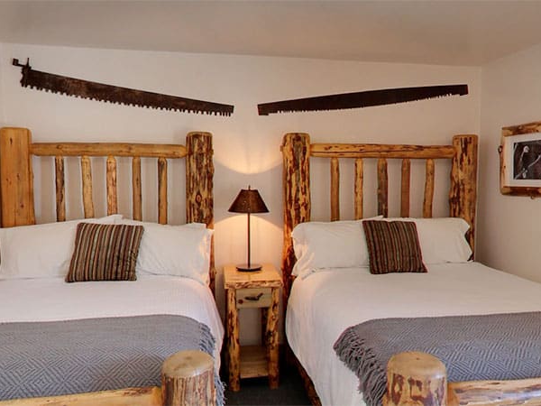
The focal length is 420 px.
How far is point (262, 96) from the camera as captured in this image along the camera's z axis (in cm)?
287

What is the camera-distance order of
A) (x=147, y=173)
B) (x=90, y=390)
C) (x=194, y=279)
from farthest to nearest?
(x=147, y=173), (x=194, y=279), (x=90, y=390)

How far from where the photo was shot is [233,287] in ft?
7.99

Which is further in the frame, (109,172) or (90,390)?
(109,172)

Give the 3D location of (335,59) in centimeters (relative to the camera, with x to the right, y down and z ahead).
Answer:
(45, -100, 290)

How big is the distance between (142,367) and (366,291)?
3.98 ft

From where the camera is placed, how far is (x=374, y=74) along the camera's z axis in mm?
2991

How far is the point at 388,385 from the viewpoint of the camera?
3.34ft

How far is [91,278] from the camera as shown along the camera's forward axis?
7.23 feet

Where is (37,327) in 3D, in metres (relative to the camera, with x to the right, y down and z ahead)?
(-0.84, 0.45, 1.51)

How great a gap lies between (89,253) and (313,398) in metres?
1.43

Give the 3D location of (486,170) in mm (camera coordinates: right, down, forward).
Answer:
(1595, -236, 3081)

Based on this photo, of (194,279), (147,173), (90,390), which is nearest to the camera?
(90,390)

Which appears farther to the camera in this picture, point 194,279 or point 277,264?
point 277,264

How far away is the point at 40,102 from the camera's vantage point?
8.72 ft

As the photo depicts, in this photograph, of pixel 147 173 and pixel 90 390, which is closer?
pixel 90 390

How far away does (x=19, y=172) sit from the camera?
2548 mm

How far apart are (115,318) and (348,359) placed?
895 millimetres

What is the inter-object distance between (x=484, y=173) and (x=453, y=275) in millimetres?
1086

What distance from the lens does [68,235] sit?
7.80 feet

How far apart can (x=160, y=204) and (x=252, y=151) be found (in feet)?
2.31

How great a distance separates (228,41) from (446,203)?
1.95 meters

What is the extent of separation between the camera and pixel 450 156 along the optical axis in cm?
295
